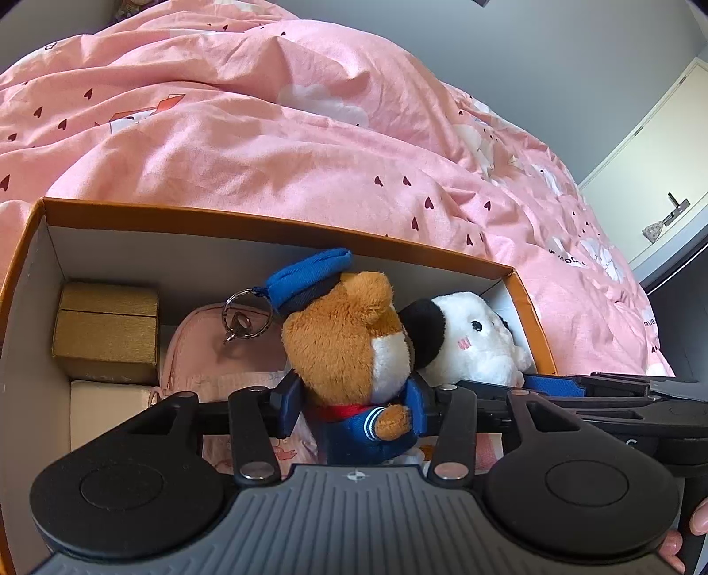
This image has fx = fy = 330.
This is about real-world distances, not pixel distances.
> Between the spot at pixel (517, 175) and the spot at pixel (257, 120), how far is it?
Approximately 68.9 cm.
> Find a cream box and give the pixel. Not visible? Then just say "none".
(110, 406)
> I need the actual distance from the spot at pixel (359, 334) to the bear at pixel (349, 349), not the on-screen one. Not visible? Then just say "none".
Approximately 0.7 cm.
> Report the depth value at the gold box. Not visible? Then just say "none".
Approximately 12.5 cm.
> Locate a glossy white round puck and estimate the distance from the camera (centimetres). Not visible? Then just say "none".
none
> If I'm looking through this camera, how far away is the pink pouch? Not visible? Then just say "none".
Approximately 15.5 cm.
